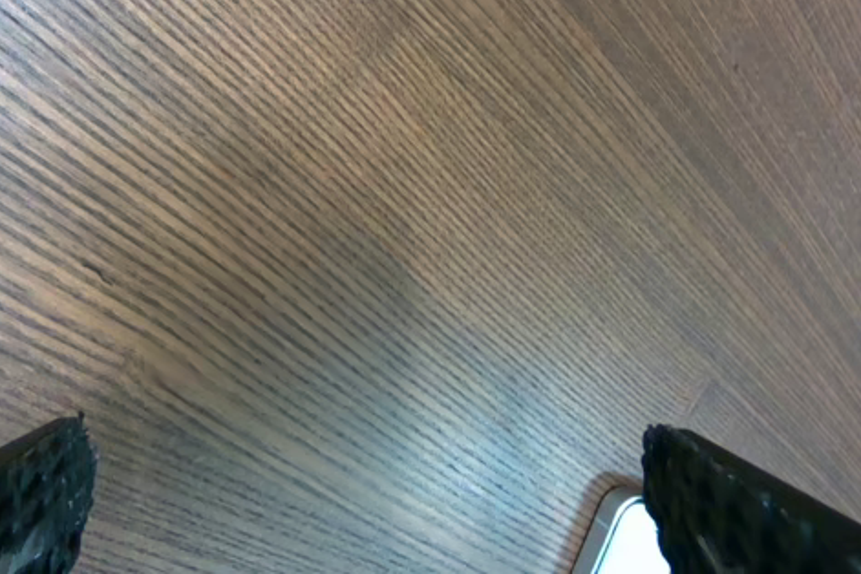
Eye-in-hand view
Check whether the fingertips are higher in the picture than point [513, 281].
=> no
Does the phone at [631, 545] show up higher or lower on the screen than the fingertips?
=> lower
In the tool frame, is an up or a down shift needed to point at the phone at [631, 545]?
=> down
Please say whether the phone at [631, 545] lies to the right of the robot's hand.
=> yes
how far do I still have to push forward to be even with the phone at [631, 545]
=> 0.058 m
